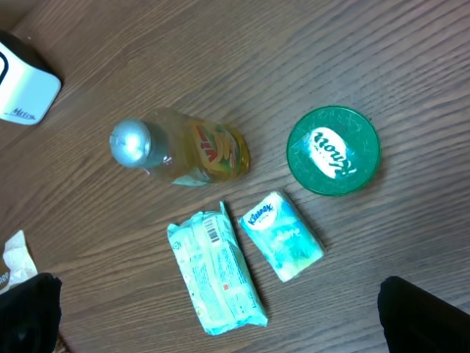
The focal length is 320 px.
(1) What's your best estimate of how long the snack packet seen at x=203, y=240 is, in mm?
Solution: 122 mm
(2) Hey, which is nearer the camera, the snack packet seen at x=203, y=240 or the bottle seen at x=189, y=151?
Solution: the bottle
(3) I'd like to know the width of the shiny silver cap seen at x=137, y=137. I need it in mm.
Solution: 35 mm
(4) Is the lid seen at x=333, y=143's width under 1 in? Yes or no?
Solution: no
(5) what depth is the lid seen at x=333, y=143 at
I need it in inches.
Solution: 8.8 in
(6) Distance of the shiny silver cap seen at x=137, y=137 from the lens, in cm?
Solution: 19.6 cm
